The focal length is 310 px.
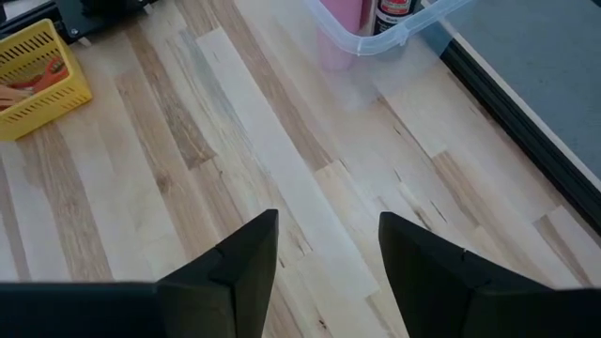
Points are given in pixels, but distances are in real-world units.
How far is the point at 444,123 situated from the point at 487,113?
56 mm

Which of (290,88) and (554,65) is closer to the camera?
(290,88)

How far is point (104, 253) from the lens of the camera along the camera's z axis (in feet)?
1.192

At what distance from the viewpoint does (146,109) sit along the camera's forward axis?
0.419 meters

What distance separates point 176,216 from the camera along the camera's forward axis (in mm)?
370

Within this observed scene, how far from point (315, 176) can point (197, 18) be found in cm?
31.1

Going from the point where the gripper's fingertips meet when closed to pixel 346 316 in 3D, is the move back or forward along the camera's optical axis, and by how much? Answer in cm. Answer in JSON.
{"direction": "forward", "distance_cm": 21.2}

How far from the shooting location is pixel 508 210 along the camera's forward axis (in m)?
0.339

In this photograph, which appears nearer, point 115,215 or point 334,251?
point 334,251

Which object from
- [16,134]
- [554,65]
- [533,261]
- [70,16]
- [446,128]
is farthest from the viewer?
[554,65]

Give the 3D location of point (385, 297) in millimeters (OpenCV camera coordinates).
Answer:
(90, 134, 323)

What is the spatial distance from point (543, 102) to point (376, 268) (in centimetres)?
142.9

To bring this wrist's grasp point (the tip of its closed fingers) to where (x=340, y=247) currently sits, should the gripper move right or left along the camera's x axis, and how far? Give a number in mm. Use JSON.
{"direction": "right", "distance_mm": 33}

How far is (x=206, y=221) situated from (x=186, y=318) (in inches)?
13.45

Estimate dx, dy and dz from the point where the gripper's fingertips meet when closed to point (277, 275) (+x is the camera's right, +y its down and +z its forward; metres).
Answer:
(-0.037, 0.097, 0.230)

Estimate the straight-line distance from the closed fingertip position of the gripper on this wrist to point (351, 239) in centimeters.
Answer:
24.6

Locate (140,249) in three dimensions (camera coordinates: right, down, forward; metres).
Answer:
(-0.192, 0.093, 0.361)

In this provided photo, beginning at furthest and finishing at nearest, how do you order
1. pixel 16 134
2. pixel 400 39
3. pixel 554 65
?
pixel 554 65 → pixel 16 134 → pixel 400 39

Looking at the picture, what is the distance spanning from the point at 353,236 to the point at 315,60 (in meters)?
0.242

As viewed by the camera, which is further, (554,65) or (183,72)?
(554,65)

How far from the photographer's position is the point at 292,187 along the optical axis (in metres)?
0.368

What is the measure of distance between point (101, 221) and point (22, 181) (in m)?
0.135

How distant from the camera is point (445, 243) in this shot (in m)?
0.077

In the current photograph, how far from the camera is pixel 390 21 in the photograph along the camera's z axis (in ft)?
1.125

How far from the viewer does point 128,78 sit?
43.8cm

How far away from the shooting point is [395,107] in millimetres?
389

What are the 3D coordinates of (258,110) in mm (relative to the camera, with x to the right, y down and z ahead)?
(-57, -81, 404)
